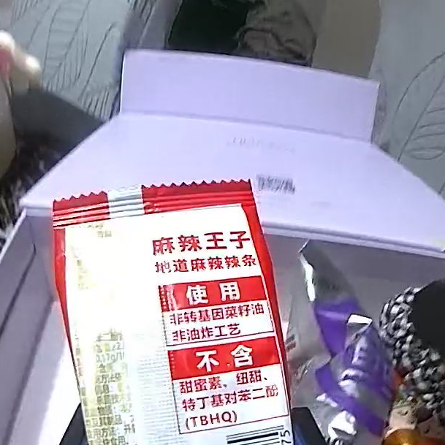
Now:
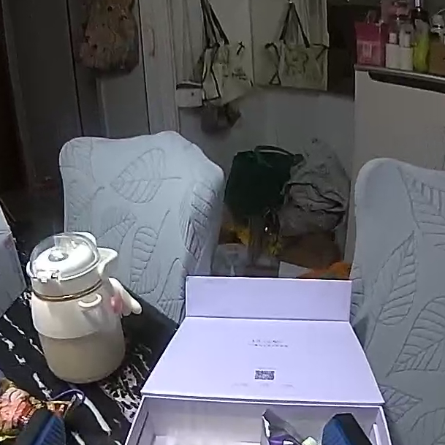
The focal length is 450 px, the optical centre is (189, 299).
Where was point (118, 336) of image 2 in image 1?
[1, 125]
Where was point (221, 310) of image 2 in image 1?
[177, 104]
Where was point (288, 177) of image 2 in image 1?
[244, 23]
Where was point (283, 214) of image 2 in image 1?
hidden
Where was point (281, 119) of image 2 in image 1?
out of view
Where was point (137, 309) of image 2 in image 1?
[35, 73]
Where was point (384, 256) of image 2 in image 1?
[420, 63]
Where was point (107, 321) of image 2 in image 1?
out of view
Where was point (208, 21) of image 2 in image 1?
out of view
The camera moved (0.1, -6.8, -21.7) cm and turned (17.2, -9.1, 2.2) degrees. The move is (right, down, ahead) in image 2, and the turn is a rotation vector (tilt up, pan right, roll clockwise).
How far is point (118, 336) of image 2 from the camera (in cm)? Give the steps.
Same point in image 1: (1, 125)
Lens distortion: too large to triangulate
Estimated depth ≈ 50.1 cm
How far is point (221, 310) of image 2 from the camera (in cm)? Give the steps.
Same point in image 1: (177, 104)
Lens distortion: too large to triangulate
Estimated depth ≈ 59.7 cm
